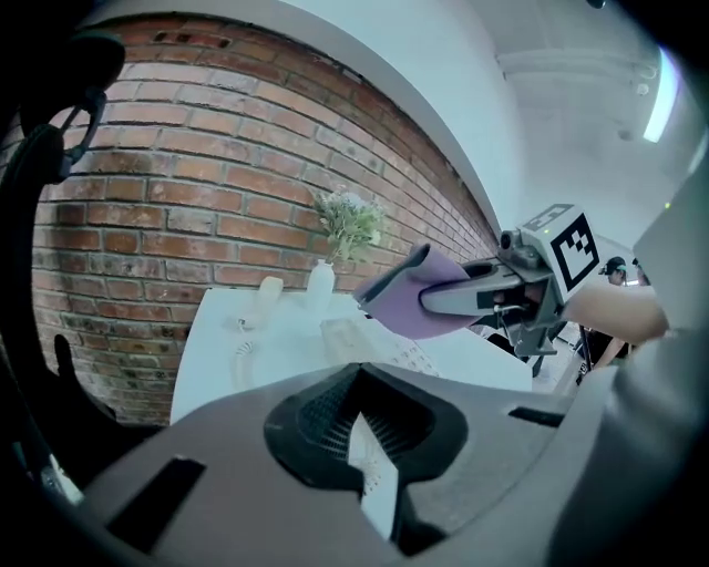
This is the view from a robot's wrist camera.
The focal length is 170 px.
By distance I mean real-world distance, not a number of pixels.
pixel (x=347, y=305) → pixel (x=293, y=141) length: 47.7 centimetres
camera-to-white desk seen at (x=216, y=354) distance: 18.9 centimetres
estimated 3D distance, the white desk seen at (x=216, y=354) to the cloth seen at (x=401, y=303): 26.7 centimetres
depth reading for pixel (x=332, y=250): 39.7 centimetres
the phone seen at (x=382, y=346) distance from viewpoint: 24.9 centimetres
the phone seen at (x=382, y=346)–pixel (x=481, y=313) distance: 15.1 centimetres
